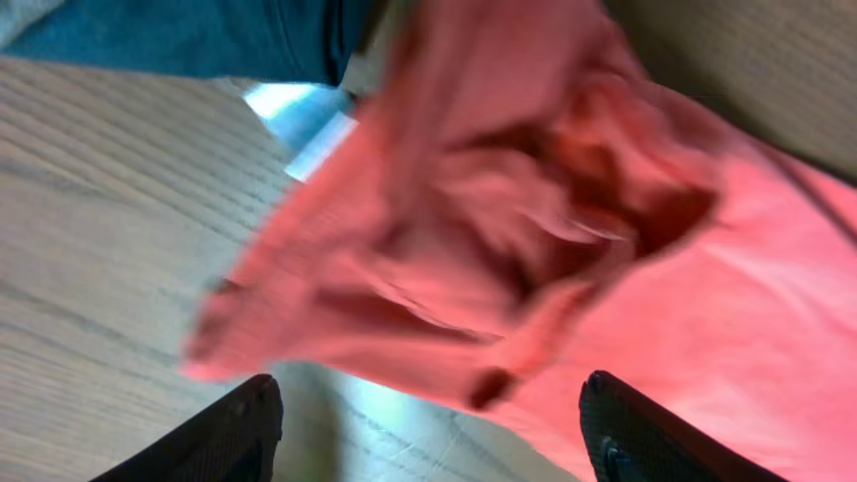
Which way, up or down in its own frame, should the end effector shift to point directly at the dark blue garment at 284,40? up
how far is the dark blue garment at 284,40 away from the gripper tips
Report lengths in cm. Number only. 10.5
